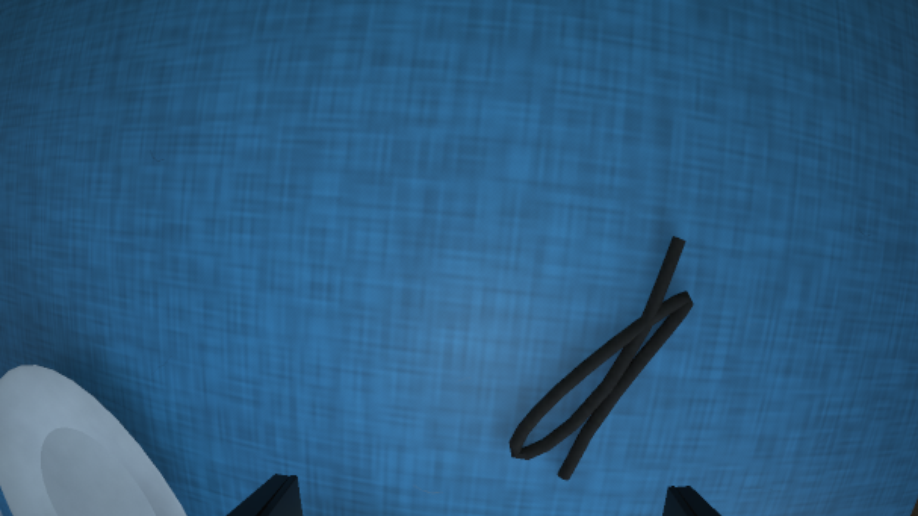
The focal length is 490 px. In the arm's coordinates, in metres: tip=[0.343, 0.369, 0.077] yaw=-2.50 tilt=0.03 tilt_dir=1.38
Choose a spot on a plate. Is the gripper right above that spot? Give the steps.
Plate: pixel (79, 469)
Where the gripper would land: (489, 410)
Error right in the image ≈ -0.226 m
Error up in the image ≈ -0.065 m
Image right, in the arm's axes = (cos(yaw), sin(yaw)) = (cos(-2.50), sin(-2.50)) = (-0.801, -0.598)
Image up, in the arm's axes = (-sin(yaw), cos(yaw)) = (0.598, -0.801)
Move = error right × image right + error up × image up = -0.226 × (-0.801, -0.598) + (-0.065) × (0.598, -0.801) = (0.142, 0.187) m
Target = tip + move = (0.343, 0.369) + (0.142, 0.187) = (0.485, 0.556) m
Distance to move = √(0.142² + 0.187²) = 0.235 m
Lined up (within 0.02 m)? 0.235 ≥ 0.02, so no
